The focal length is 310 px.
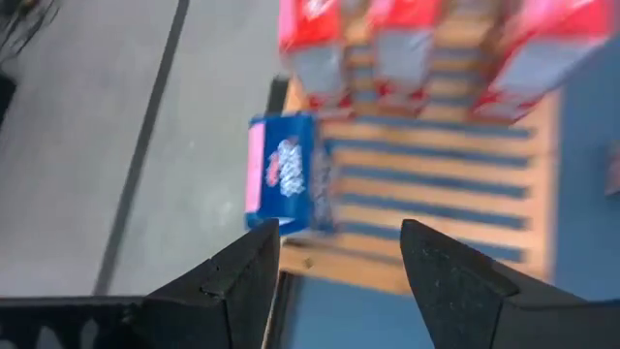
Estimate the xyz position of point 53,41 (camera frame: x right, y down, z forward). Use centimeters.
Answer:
(-148.2, -77.9, 177.4)

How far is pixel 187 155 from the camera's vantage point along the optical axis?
145.3cm

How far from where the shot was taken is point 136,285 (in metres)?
1.37

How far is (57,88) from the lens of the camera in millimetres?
1725

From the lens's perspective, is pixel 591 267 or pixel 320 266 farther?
pixel 591 267

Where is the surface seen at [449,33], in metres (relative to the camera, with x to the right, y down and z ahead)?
(0.138, -0.146, 0.316)

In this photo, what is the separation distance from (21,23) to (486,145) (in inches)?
102.51

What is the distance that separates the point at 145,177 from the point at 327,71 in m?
1.49

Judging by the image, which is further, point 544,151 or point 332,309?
point 332,309

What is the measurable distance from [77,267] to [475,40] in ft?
5.91

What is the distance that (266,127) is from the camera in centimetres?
19.9

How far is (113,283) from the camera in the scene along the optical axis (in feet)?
4.57

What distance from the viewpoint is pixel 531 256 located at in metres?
0.25

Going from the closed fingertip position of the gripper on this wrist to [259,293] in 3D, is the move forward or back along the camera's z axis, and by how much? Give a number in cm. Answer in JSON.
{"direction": "back", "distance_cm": 2.9}

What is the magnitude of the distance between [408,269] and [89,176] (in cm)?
185.7

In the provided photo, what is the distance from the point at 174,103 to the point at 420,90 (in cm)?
152.2

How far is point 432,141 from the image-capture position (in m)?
0.29

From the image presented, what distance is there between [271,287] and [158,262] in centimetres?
147.6

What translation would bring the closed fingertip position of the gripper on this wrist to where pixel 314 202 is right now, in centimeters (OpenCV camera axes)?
(-0.9, -0.3, 9.6)

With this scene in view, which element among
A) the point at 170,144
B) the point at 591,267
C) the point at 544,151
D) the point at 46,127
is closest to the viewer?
the point at 544,151

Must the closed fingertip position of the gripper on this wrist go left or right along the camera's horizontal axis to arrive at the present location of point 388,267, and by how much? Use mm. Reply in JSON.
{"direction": "right", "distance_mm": 56}

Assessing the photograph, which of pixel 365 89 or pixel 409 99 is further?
pixel 365 89

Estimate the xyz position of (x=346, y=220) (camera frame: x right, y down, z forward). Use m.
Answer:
(0.031, 0.040, 0.294)

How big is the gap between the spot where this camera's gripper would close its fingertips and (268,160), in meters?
0.10

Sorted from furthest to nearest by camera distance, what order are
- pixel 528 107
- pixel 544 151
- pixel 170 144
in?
1. pixel 170 144
2. pixel 544 151
3. pixel 528 107

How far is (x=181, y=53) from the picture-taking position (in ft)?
5.19

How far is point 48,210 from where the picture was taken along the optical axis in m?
1.57
